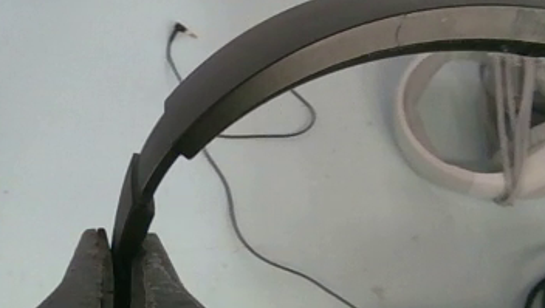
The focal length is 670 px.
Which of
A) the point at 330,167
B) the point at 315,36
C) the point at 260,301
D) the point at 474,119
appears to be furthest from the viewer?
the point at 474,119

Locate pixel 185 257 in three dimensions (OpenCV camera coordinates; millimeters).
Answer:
(-83, 98, 625)

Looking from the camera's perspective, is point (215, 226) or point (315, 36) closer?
point (315, 36)

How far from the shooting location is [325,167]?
0.709 meters

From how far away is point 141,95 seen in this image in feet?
2.302

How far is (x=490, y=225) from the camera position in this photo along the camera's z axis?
2.355 feet

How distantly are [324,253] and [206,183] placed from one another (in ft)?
0.432

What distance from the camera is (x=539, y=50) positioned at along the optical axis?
12.8 cm

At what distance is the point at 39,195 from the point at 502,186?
1.443 feet

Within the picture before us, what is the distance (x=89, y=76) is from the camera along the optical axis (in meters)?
0.698

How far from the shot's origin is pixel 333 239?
671 millimetres

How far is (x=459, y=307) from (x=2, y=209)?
441 millimetres

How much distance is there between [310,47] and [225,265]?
0.533 meters

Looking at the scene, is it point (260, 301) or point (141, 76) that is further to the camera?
point (141, 76)

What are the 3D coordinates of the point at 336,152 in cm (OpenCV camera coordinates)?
(6.3, -0.1, 72.1)

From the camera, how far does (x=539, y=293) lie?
2.262ft

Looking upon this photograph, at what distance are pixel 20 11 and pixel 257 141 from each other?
1.003 ft

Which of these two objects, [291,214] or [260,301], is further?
[291,214]

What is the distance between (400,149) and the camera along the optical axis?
0.734 meters

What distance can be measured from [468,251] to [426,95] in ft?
0.593

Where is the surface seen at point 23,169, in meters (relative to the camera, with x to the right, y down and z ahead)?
(-0.245, 0.015, 0.628)

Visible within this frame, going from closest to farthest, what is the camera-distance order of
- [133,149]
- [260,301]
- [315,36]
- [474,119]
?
[315,36] < [260,301] < [133,149] < [474,119]

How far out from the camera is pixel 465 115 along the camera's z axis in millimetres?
778
